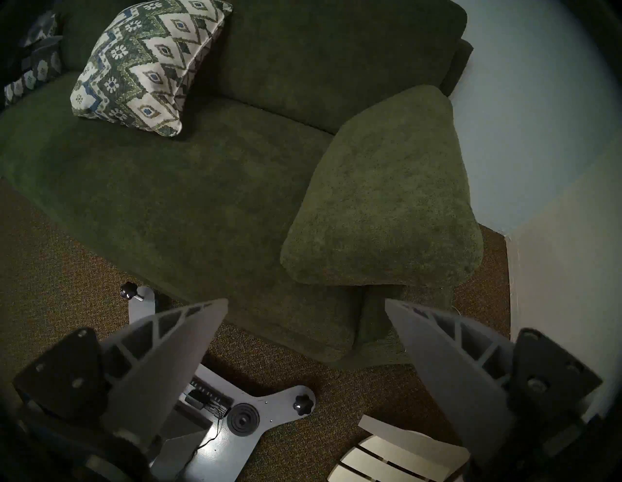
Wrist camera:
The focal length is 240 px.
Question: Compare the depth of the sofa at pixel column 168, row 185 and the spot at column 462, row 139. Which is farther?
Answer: The spot at column 462, row 139 is further.

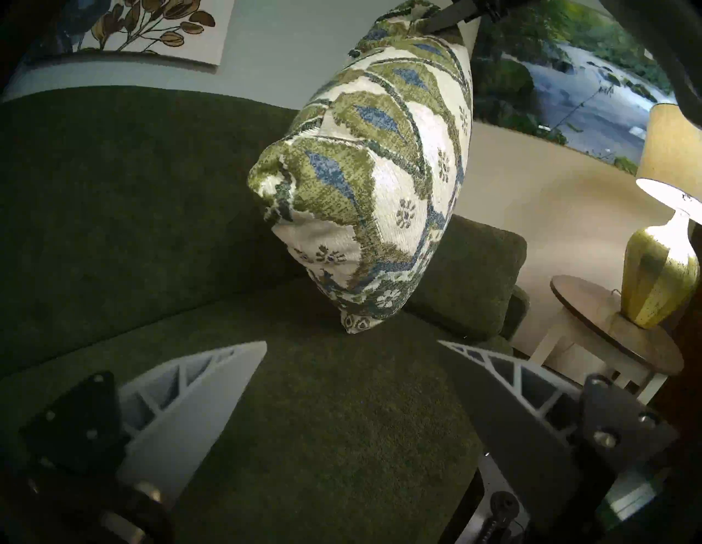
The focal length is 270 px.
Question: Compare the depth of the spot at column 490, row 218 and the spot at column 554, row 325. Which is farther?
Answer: The spot at column 490, row 218 is further.

